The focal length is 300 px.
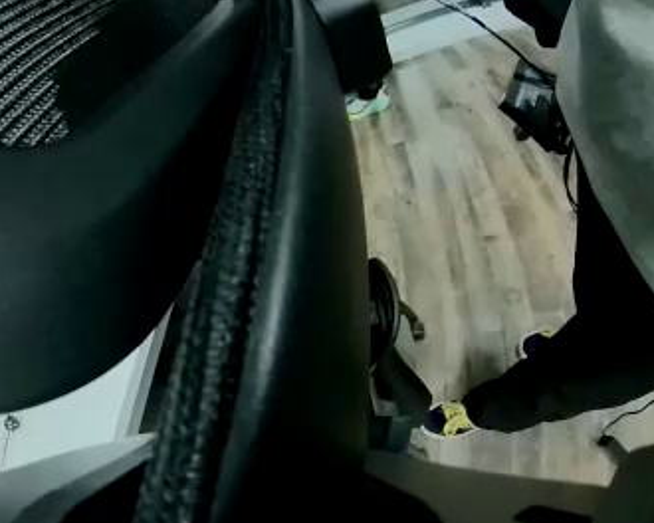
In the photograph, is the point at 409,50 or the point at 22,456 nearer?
the point at 22,456

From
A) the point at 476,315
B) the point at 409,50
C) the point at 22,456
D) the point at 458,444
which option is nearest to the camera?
the point at 22,456

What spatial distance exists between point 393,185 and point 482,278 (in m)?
0.58

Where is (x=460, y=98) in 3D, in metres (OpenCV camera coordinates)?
(0.736, -0.837, 1.535)

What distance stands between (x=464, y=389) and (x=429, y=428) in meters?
0.16

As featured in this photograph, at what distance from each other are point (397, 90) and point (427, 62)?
1.053ft

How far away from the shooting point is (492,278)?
1049 millimetres

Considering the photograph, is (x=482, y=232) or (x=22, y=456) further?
(x=482, y=232)

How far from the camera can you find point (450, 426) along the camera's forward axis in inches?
32.37

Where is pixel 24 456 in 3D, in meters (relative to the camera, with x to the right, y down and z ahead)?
(-0.633, 0.448, 0.353)

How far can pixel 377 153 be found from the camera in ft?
5.13

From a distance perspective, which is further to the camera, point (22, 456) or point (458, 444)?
point (458, 444)

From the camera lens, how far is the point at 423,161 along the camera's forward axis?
1.43 meters

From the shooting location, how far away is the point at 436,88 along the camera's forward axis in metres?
1.64

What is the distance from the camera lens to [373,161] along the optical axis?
5.059ft

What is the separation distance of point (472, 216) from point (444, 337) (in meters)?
0.48

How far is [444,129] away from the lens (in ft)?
4.83

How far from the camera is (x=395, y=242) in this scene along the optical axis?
4.141 ft

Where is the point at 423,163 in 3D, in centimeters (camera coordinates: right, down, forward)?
(45.1, -44.4, 141.5)

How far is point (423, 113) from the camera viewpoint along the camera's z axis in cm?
158.2

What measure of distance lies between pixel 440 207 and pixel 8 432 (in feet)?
5.51

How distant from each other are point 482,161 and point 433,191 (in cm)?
25.9

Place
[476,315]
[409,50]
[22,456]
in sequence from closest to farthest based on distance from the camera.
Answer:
[22,456], [476,315], [409,50]
